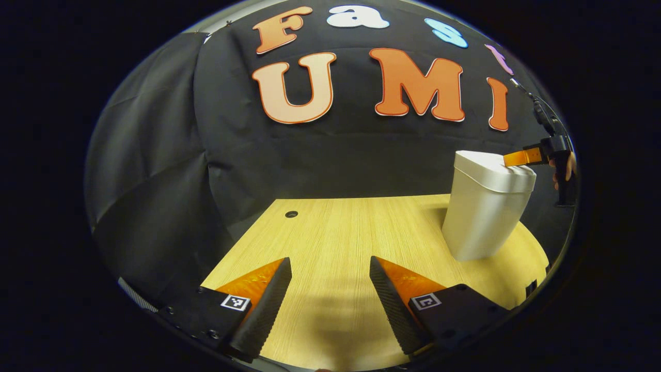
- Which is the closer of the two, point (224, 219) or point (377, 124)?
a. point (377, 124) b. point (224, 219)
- a
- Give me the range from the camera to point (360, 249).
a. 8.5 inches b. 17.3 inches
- b
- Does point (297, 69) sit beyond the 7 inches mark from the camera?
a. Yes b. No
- a
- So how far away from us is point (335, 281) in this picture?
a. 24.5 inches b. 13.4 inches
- b
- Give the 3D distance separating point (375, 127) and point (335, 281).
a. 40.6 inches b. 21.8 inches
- b
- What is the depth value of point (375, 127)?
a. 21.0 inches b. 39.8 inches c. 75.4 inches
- a
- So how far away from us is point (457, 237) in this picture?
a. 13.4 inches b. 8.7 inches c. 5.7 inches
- a
